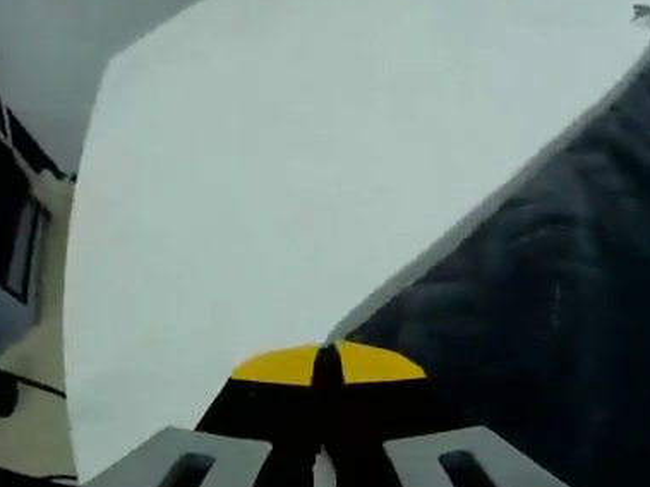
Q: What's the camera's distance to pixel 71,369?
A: The depth is 0.177 metres.
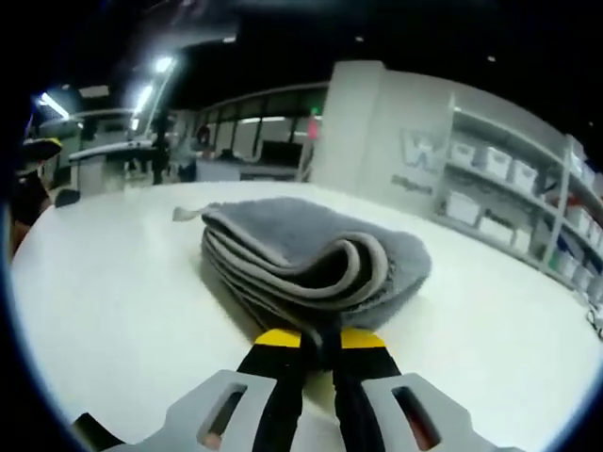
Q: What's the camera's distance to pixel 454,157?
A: The depth is 1.549 metres.
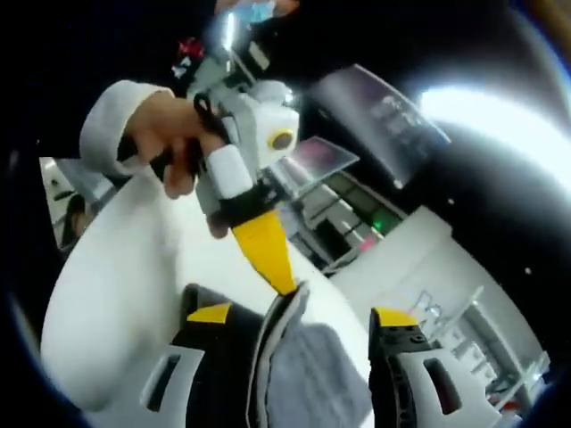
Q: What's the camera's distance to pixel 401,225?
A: The depth is 2.860 metres.
